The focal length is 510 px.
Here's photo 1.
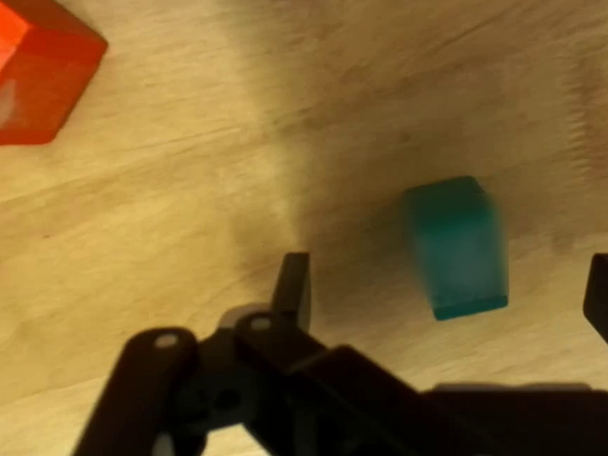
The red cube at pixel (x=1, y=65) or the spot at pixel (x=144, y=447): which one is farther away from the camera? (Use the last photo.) red cube at pixel (x=1, y=65)
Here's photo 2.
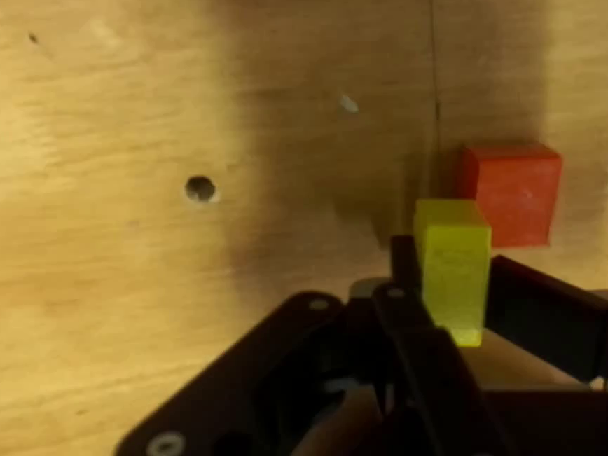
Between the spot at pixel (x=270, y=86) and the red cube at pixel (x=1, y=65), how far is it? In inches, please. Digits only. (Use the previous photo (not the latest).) 2.8
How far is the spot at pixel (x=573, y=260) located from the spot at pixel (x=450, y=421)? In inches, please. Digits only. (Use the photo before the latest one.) 5.2
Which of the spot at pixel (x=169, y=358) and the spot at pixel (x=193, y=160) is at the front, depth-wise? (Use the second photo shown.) spot at pixel (x=193, y=160)
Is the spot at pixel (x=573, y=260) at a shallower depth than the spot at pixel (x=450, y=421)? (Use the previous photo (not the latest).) nope
